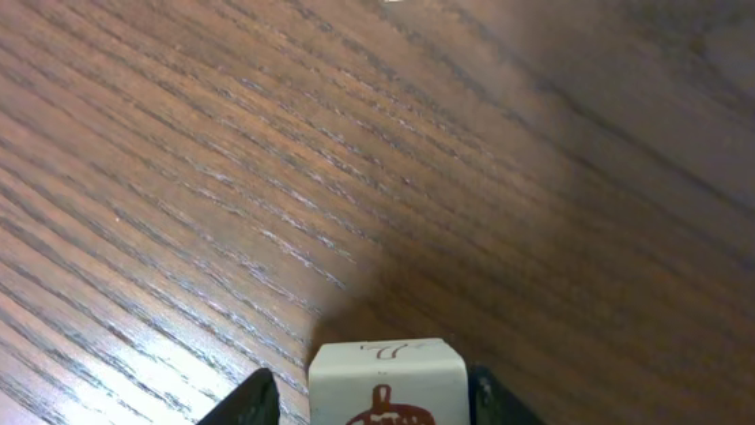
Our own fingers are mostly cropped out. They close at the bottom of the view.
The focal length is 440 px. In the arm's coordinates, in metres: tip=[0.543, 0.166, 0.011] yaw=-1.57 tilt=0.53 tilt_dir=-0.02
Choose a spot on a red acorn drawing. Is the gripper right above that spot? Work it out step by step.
Red acorn drawing: at (388, 407)
Where the gripper would land: (362, 405)
Gap right in the image ≈ 0.005 m
Gap up in the image ≈ 0.001 m
Image right, in the arm's axes = (cos(yaw), sin(yaw)) = (cos(-1.57), sin(-1.57)) = (0.001, -1.000)
Image up, in the arm's axes = (-sin(yaw), cos(yaw)) = (1.000, 0.001)
Move = gap right · image right + gap up · image up = 0.005 · (0.001, -1.000) + 0.001 · (1.000, 0.001) = (0.001, -0.005) m
New position = tip + move = (0.543, 0.166) + (0.001, -0.005) = (0.544, 0.161) m
Distance to move = √(0.001² + (-0.005)²) = 0.005 m
Lined up (within 0.02 m)? 0.005 < 0.02, so yes
